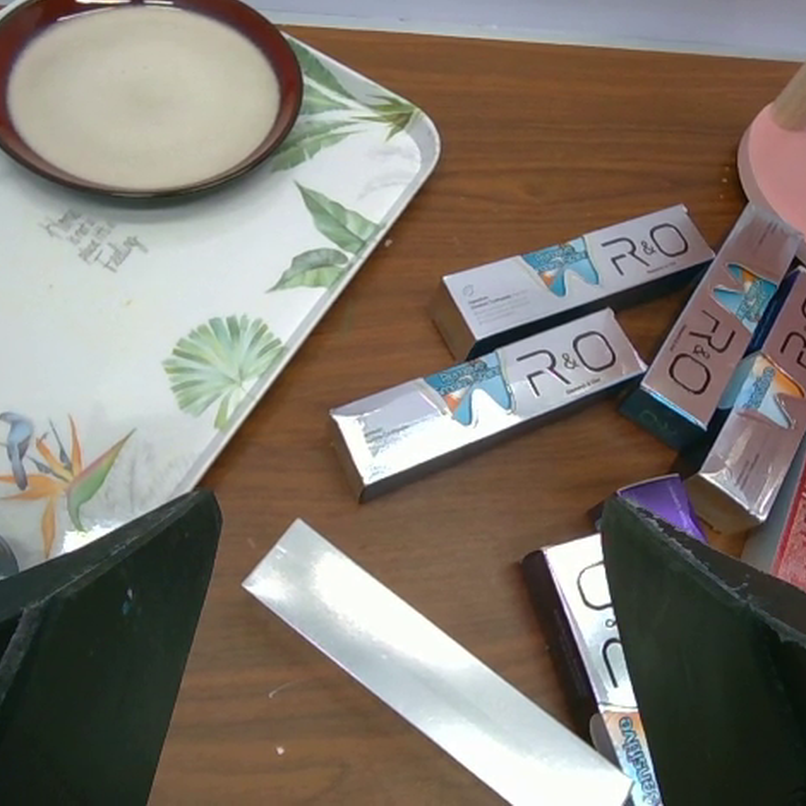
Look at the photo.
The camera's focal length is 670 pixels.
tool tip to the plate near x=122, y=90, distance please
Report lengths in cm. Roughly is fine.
Approx. 43 cm

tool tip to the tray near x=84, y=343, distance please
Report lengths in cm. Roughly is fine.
Approx. 31 cm

